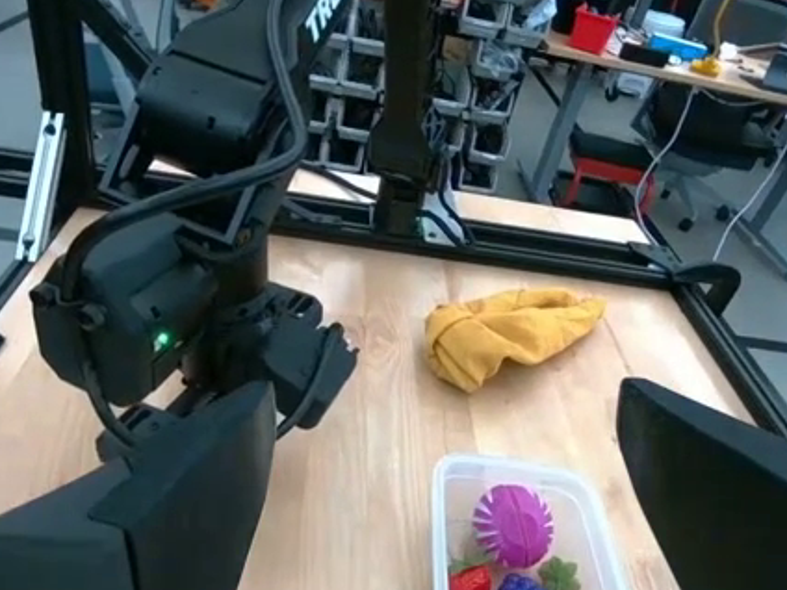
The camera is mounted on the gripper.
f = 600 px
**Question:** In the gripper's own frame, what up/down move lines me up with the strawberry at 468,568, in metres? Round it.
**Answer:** Down by 0.25 m

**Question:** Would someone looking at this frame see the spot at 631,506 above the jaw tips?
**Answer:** No

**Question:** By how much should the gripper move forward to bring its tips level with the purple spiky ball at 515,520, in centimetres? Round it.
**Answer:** 23 cm

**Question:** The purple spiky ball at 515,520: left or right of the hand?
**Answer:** Right

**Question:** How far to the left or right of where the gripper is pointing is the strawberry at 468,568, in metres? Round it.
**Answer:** Right by 0.04 m

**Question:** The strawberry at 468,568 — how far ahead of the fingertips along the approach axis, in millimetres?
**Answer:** 213 mm

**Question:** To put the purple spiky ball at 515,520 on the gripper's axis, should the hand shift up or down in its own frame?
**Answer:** Down

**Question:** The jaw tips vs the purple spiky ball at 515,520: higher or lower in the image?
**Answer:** Higher

